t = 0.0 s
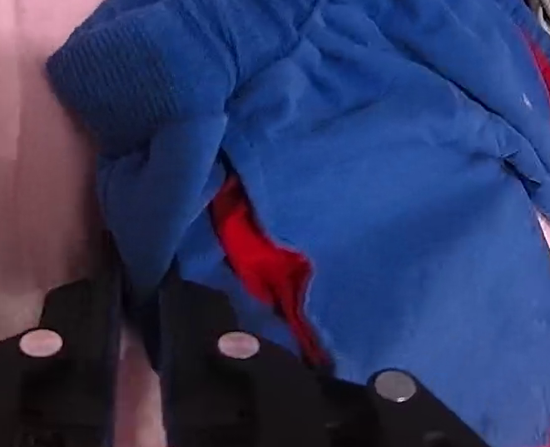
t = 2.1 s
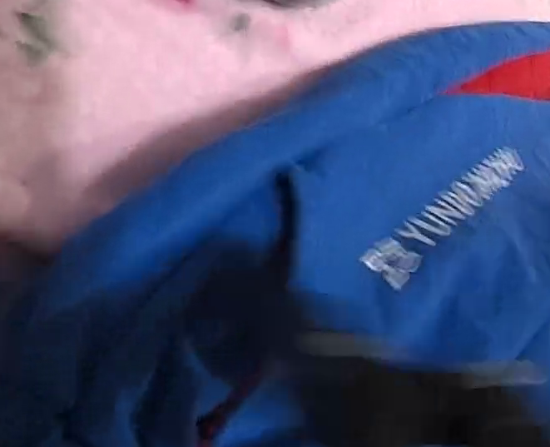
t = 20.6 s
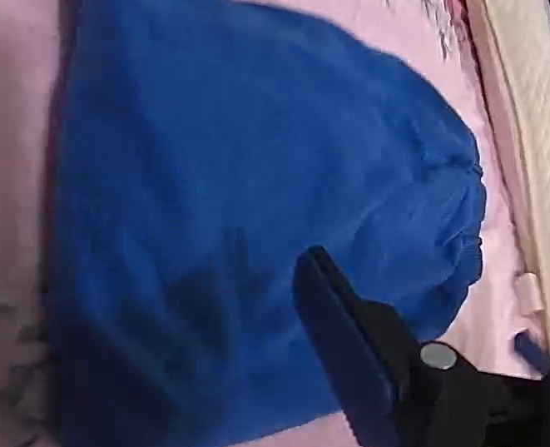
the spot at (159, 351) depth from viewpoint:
13 centimetres
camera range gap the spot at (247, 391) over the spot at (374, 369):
6 centimetres
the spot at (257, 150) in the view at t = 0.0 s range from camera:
13 centimetres
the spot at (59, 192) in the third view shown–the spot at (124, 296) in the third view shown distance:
4 centimetres
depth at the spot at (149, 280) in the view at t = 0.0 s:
11 centimetres
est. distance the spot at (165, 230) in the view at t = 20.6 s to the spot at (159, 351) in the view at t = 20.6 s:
3 centimetres
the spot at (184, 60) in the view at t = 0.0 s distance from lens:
12 centimetres
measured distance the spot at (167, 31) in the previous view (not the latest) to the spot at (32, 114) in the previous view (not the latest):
5 centimetres
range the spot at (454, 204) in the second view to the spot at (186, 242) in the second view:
12 centimetres
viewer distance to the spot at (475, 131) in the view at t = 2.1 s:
23 centimetres
